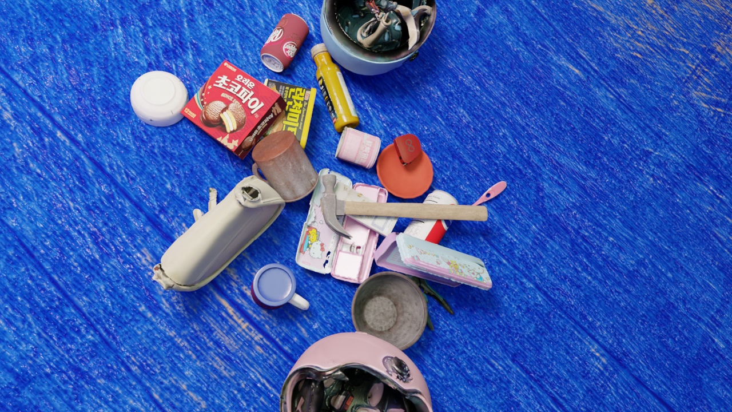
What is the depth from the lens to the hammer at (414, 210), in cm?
100.3
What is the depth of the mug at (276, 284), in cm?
94.2
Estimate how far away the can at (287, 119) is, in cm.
103.5
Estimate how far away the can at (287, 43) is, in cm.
108.2
